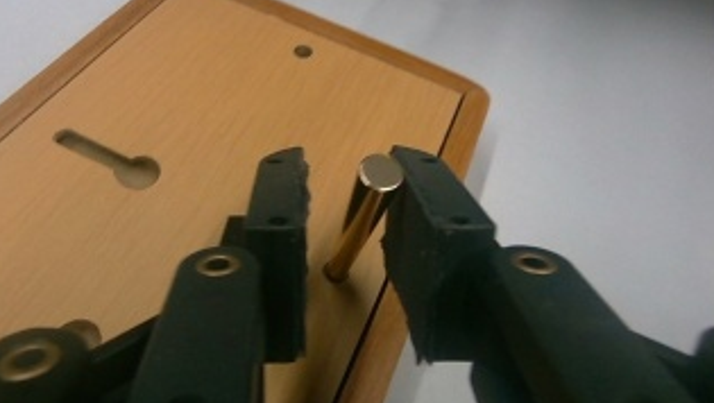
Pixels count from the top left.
From the spot at pixel column 21, row 71, how far is the short brass pin at column 361, row 220? A rough figure will do.
Answer: roughly 14 cm
From the spot at pixel column 431, row 184, how far is the spot at pixel column 540, row 139? A rough figure will do.
Answer: roughly 12 cm
From the spot at pixel column 472, row 184, how far is the spot at pixel column 601, row 64? A rough figure will do.
Answer: roughly 10 cm
From the spot at pixel column 153, row 16, how far is the spot at pixel column 372, row 198? A rough figure will do.
Answer: roughly 12 cm
Range to the spot at pixel column 540, row 139? A rough figure will do.
Answer: roughly 19 cm
